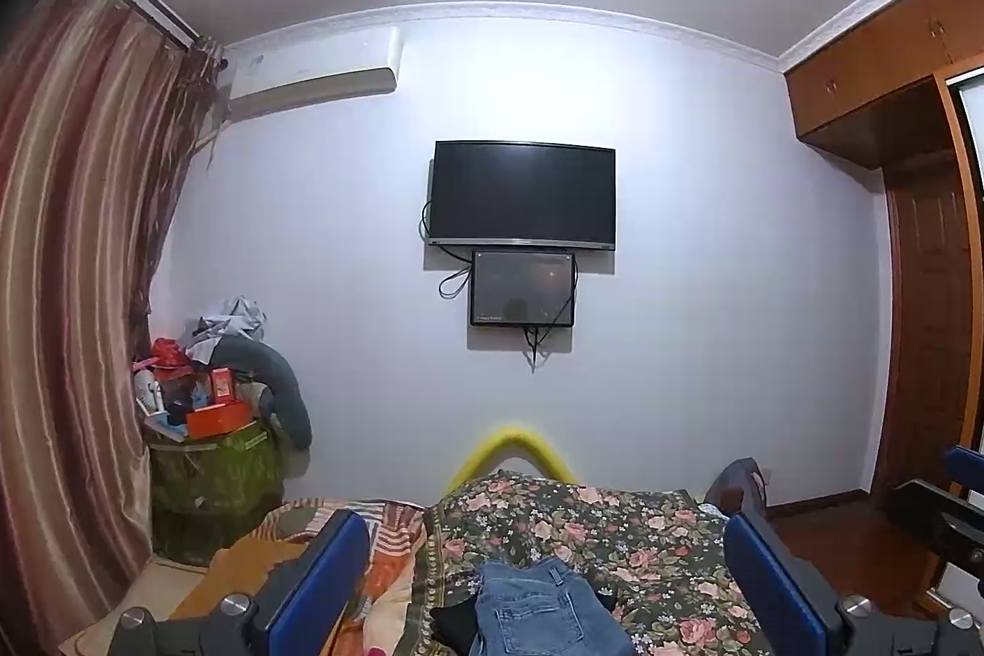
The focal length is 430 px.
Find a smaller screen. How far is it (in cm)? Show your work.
Position in the image: (522, 289)
Opposite edges: (471, 288), (574, 288)
Span in the image = 574 − 471 = 103 px
Physical span ≈ 39.0 cm
Depth = focal length × physical span ÷ span in the image = 430 × 39.0 ÷ 103 = 162.8 cm
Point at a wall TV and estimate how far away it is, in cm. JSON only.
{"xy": [522, 195], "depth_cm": 153.7}
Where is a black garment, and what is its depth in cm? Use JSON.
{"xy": [456, 623], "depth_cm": 59.5}
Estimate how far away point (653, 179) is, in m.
1.653
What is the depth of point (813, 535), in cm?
178.6
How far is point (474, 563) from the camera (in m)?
0.768
